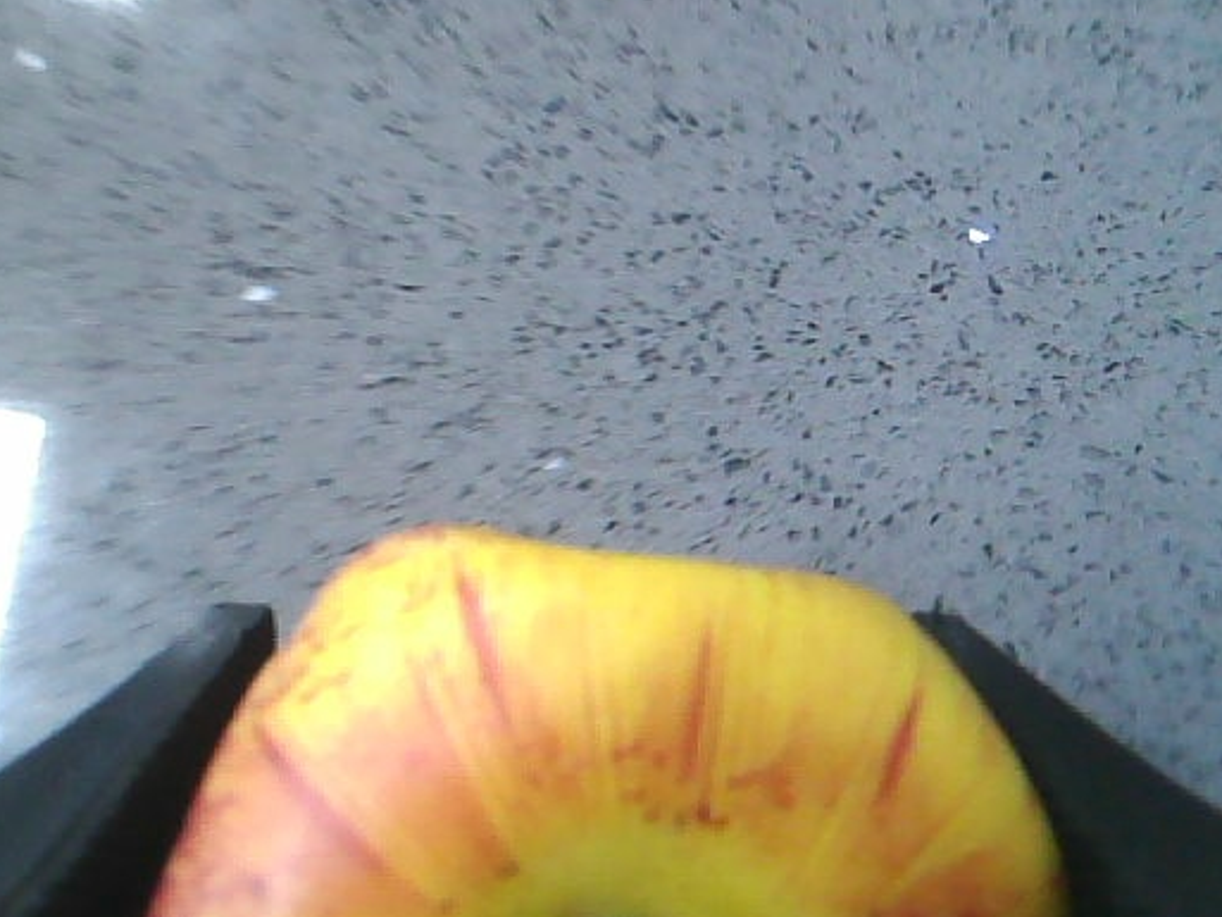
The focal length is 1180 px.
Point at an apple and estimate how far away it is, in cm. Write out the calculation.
Location: (530, 772)
Opposite edges: (210, 768), (1020, 768)
Size in the image = 1020 - 210 = 810 px
Physical size ≈ 5.9 cm
Distance = focal length · physical size / size in the image = 1180 · 5.9 / 810 = 8.6 cm
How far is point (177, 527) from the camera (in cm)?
20.9
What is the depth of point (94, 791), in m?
0.085
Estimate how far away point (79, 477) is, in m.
0.212
